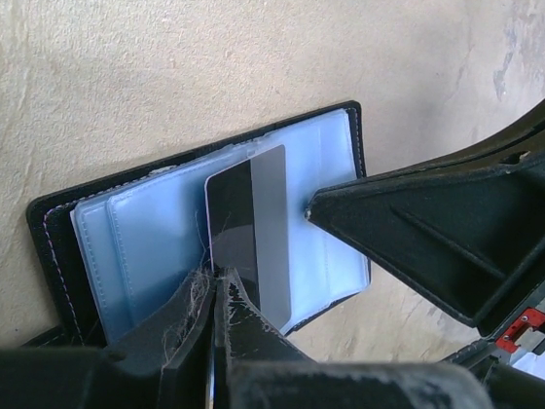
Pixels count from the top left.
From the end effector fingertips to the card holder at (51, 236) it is 57 millimeters.
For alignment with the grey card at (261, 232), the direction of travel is right.
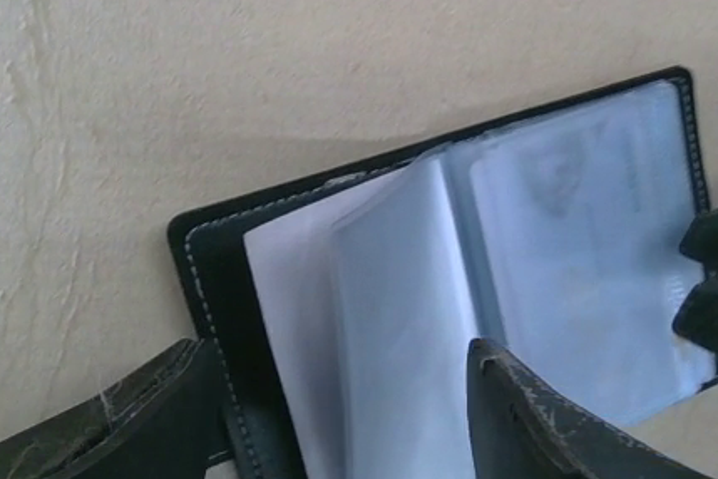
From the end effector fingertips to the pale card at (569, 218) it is 82 millimeters.
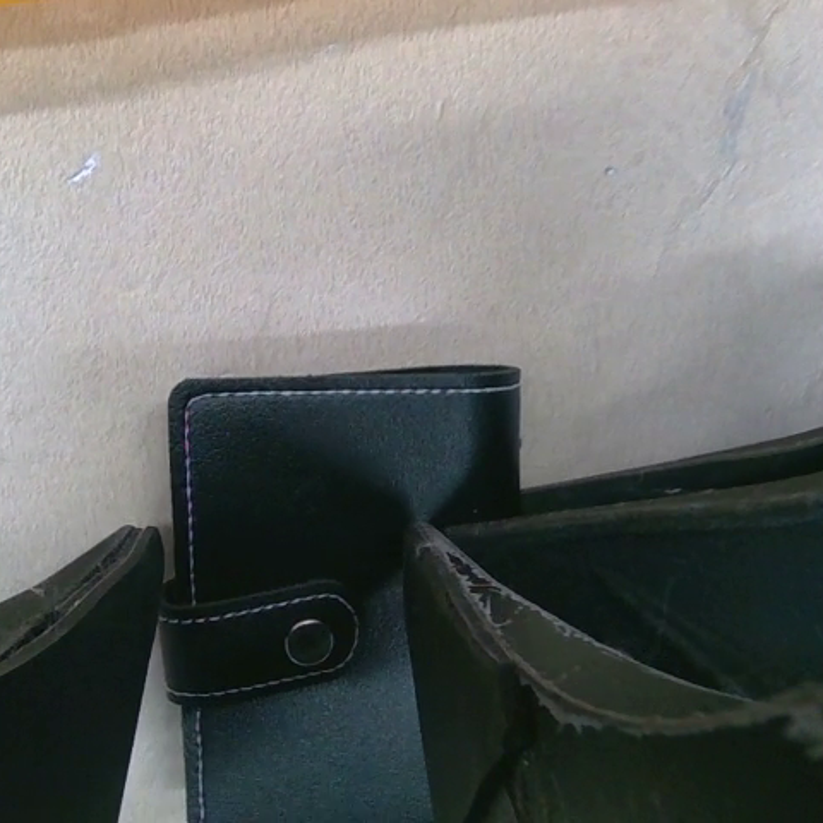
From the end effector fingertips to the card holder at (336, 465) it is 20 millimeters.
